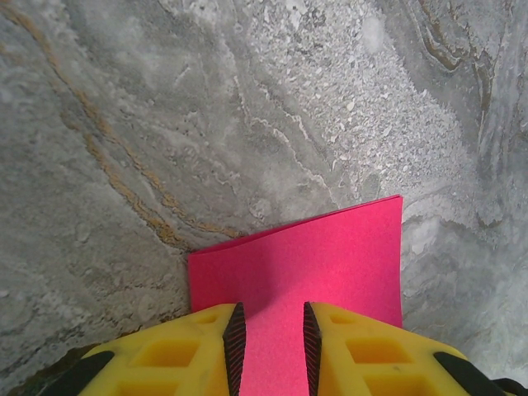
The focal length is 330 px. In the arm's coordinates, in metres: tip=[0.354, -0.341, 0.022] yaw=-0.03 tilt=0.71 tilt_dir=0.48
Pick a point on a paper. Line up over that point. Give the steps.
Paper: pixel (338, 257)
Going straight down, the gripper lands at: (259, 311)
Error right in the image ≈ 0.034 m
Error up in the image ≈ 0.010 m
Image right, in the arm's axes = (cos(yaw), sin(yaw)) = (cos(-0.03), sin(-0.03)) = (1.000, -0.030)
Image up, in the arm's axes = (-sin(yaw), cos(yaw)) = (0.030, 1.000)
Move = error right * image right + error up * image up = 0.034 * (1.000, -0.030) + 0.010 * (0.030, 1.000) = (0.034, 0.009) m
New position = tip + move = (0.354, -0.341) + (0.034, 0.009) = (0.388, -0.332) m
Length of the move = sqrt(0.034^2 + 0.009^2) = 0.035 m
Lined up already (within 0.02 m)? 0.035 >= 0.02, so no
